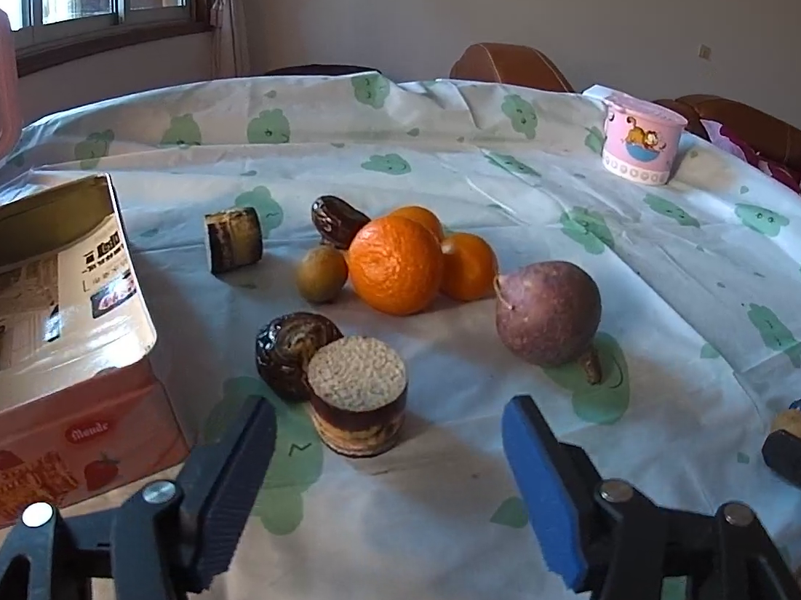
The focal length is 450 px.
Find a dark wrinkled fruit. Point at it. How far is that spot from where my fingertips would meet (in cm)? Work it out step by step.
Where the fingertips would meet: at (387, 406), depth ≈ 13.1 cm
Dark wrinkled fruit: at (289, 342), depth ≈ 16.4 cm
Forward = object depth - fingertip depth = 16.4 - 13.1 = 3.3 cm
Right of the fingertips ≈ -3.7 cm
Down from the fingertips ≈ -1.5 cm
Straight-line distance = √(forward² + right² + down²) = √(3.3² + (-3.7)² + (-1.5)²) = 5.2 cm
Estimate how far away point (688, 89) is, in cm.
213.3
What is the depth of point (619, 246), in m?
0.292
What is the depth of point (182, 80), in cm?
181.4
